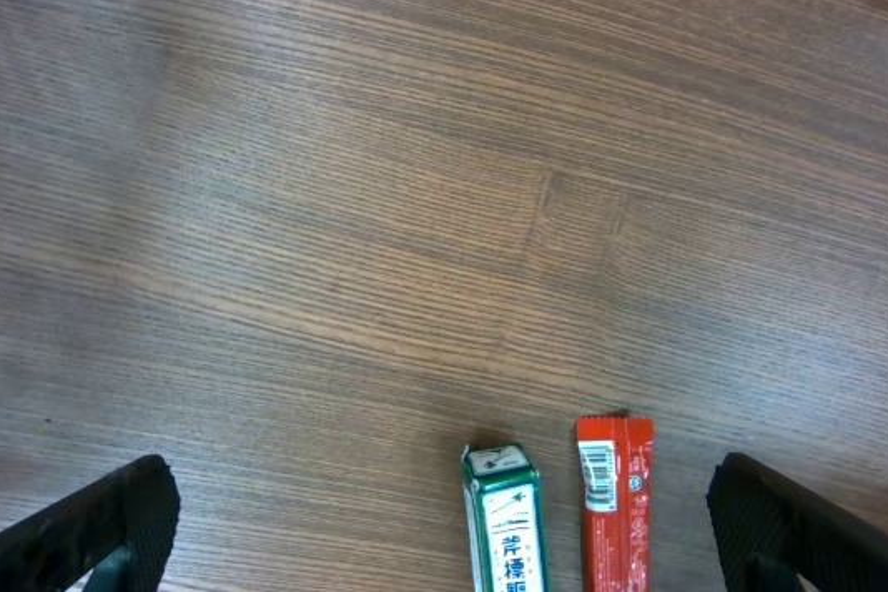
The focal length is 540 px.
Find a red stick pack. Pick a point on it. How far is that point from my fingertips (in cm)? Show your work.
Where the fingertips would meet: at (441, 485), depth ≈ 9.5 cm
Red stick pack: at (614, 436), depth ≈ 24.7 cm
Forward = object depth - fingertip depth = 24.7 - 9.5 = 15.2 cm
Right of the fingertips ≈ 7.8 cm
Down from the fingertips ≈ 3.2 cm
Total distance = √(forward² + right² + down²) = √(15.2² + 7.8² + 3.2²) = 17.4 cm
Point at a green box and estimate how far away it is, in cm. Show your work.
Position in the image: (503, 481)
Edges: (468, 523), (541, 516)
Apparent size = √((541 - 468)² + (523 - 516)²) = 73 px
Real size ≈ 3.1 cm
Depth = focal length × real size / apparent size = 540 × 3.1 / 73 = 22.9 cm
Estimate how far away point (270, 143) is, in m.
0.224
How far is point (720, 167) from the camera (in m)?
0.245
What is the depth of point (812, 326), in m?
0.259
